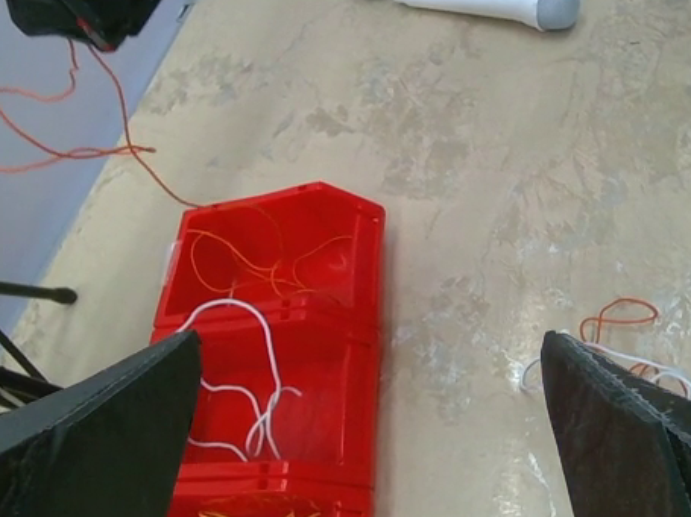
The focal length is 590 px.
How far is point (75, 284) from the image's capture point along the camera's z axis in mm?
693

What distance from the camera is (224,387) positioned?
526 mm

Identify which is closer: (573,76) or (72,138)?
(573,76)

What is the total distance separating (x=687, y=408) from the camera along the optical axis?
9.0 cm

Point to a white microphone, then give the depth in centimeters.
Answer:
(483,2), 62.8 centimeters

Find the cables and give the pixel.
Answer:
(618, 322)

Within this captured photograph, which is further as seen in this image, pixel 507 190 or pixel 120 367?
pixel 507 190

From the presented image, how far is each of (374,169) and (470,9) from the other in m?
0.22

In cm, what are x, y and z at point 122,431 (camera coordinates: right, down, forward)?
(-3.9, 3.1, 10.9)

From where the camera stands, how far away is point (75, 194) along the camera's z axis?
30.73 inches

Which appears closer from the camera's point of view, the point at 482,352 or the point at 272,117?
the point at 482,352

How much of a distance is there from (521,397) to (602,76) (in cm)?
32.5

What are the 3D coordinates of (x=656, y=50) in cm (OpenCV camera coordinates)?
(29.8, -20.0, 53.6)

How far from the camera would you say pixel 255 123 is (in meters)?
0.71

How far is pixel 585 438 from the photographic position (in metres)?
0.11

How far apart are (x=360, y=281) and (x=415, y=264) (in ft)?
0.21

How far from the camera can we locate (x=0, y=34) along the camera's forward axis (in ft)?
2.35

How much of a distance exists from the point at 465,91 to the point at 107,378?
55.6 centimetres

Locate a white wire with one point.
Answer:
[271, 355]

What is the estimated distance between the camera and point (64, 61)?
2.568 ft
